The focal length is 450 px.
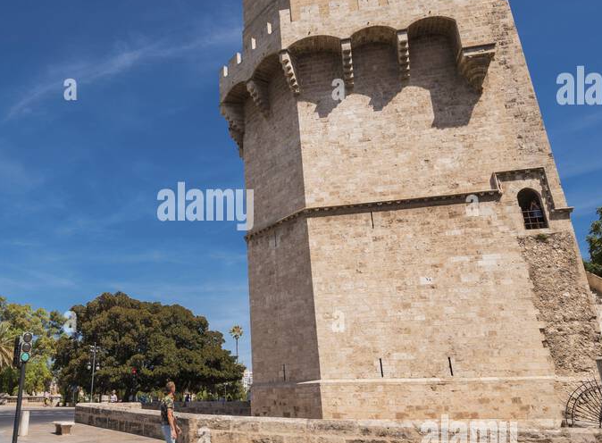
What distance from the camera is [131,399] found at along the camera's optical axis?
3824 cm

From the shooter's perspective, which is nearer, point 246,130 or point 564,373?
point 564,373

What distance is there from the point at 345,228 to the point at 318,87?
19.1ft

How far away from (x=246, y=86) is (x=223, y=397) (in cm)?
3333

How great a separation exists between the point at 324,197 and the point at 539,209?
6.96 m

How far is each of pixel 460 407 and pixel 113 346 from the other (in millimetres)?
29672

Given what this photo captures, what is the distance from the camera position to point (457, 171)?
1728 centimetres

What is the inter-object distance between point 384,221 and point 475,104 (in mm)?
5450

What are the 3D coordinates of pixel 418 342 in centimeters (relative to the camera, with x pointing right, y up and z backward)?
(349, -388, -1526)

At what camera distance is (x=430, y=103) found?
59.8 feet

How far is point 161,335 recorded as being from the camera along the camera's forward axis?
36235mm

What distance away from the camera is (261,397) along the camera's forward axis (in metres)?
16.8

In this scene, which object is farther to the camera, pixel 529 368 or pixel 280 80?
pixel 280 80

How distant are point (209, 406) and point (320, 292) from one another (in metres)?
10.2

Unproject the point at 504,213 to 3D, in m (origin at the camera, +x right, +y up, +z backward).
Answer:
(6.37, 0.17, -16.75)

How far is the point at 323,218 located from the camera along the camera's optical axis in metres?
16.7

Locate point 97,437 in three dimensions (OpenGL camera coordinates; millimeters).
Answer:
(-6867, -7306, -13833)

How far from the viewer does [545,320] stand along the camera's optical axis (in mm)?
15814

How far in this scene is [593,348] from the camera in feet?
51.2

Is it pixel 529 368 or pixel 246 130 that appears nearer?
pixel 529 368

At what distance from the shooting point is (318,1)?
19.2m
